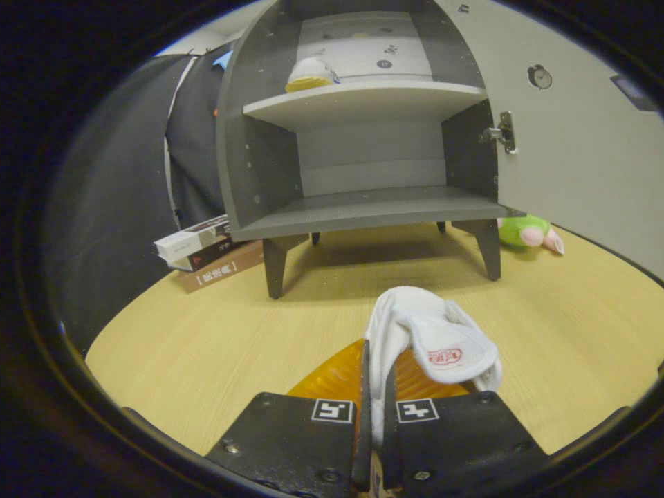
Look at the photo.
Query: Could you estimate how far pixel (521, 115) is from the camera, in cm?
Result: 13 cm from the camera.
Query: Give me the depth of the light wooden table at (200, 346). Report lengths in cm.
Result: Close to 25 cm.
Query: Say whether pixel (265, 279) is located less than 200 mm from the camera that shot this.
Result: No
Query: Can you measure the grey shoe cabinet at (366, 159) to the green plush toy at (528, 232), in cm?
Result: My estimate is 39 cm.
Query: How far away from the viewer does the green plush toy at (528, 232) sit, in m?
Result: I'd say 0.30 m.
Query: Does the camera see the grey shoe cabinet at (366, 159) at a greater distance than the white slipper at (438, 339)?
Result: Yes
